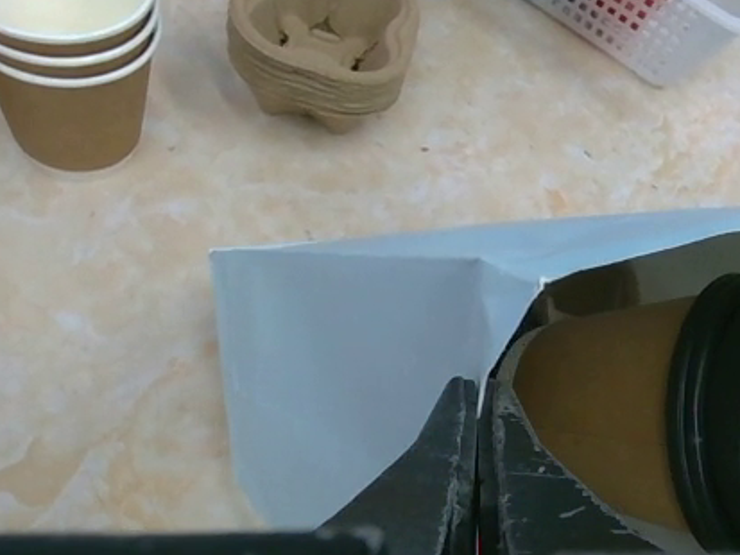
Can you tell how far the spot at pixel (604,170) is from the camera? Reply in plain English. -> Measured from the camera, the spot at pixel (604,170) is 55.5 centimetres away.
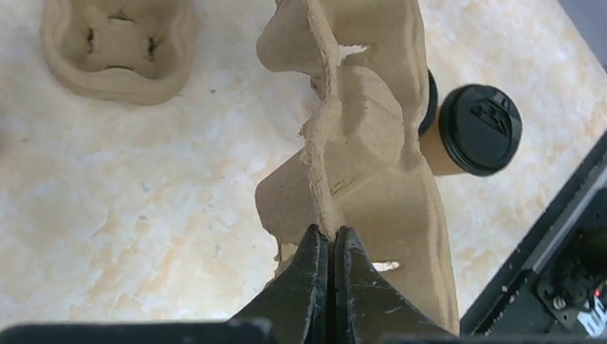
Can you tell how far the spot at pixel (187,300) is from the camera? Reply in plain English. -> Measured from the camera, the spot at pixel (187,300) is 42.1 centimetres away.
